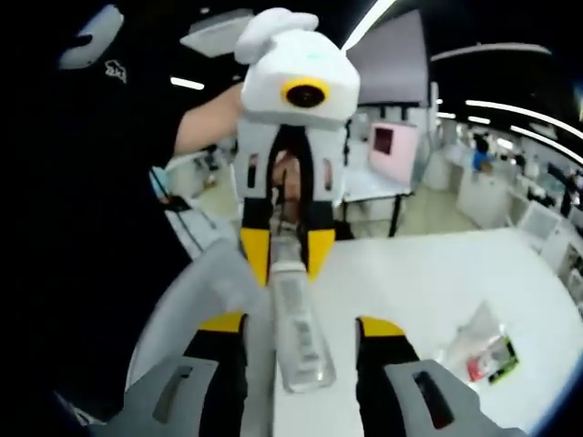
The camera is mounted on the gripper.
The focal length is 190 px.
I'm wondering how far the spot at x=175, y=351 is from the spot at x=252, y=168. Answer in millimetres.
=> ~248 mm
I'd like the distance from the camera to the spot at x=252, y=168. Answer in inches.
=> ~5.4 in
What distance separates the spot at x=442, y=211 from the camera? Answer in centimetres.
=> ~234.8 cm
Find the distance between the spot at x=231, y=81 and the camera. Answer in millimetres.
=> ~3589 mm
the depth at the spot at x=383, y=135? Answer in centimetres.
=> ~70.2 cm
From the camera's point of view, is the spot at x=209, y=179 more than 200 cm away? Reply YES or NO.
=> YES
